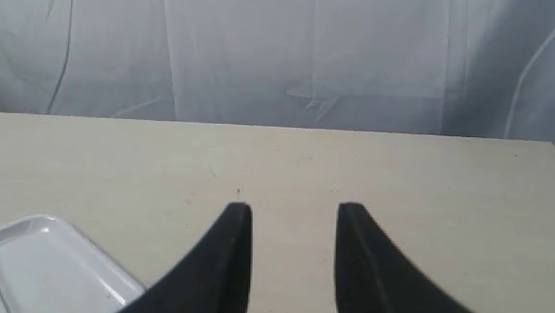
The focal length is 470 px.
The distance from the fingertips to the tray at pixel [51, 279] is 378 mm.
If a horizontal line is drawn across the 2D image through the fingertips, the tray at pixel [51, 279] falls below it.
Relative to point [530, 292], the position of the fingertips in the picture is higher.
